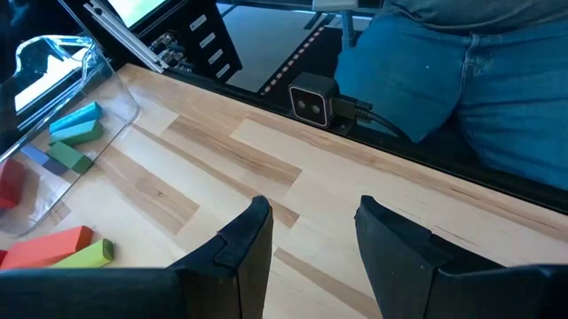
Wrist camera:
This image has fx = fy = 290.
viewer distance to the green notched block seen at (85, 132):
40.5cm
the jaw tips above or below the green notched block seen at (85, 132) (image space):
Below
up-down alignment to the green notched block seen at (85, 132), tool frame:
Down by 4.3cm
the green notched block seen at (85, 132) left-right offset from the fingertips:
Left by 29.8cm
